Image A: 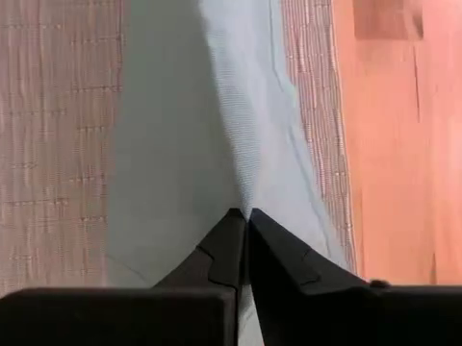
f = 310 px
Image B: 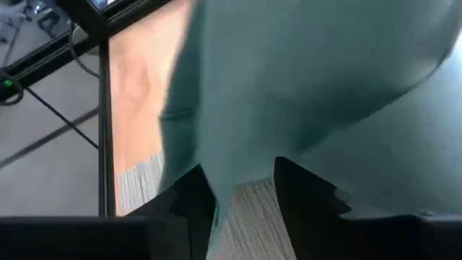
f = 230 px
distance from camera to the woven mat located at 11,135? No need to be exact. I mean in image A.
approx. 19 cm
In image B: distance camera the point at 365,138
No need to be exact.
approx. 17 cm
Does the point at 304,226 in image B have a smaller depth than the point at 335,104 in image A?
yes
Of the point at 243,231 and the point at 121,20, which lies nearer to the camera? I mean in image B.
the point at 243,231
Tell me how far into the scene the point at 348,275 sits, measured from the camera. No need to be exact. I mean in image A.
approx. 6 cm
